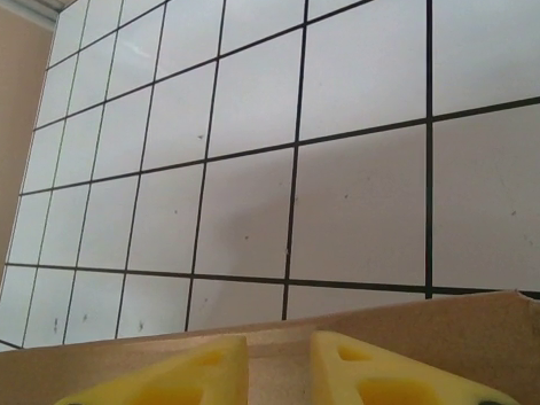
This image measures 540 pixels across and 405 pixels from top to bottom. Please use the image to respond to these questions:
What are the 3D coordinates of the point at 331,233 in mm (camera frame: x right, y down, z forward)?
(41, 20, 299)

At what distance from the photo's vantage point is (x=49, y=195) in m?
0.592

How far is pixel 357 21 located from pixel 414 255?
6.80 inches

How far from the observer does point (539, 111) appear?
232 mm

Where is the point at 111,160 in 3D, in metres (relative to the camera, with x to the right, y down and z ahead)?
(-0.178, -0.048, 0.507)

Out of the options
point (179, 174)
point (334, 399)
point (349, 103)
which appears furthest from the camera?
point (179, 174)

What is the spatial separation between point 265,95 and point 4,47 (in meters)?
0.564

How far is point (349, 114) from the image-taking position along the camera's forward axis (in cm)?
30.9

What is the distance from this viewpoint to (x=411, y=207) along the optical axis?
0.267 metres

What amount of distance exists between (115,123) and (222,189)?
0.215 m

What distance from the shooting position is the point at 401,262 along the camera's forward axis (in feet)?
0.866

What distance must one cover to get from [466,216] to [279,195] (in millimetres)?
135

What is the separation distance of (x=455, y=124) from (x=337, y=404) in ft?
0.757

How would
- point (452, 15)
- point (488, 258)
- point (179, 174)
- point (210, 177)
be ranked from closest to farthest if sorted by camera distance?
point (488, 258), point (452, 15), point (210, 177), point (179, 174)

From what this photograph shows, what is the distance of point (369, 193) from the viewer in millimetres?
287

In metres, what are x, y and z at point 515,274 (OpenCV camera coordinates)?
(0.122, 0.036, 0.225)

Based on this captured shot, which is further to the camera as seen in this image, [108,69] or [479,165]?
[108,69]

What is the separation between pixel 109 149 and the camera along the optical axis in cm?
51.3

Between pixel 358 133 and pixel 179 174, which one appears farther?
pixel 179 174

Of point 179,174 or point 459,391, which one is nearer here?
point 459,391

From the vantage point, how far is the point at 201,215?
1.273 feet

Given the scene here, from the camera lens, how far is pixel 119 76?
536mm

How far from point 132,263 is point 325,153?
0.756ft
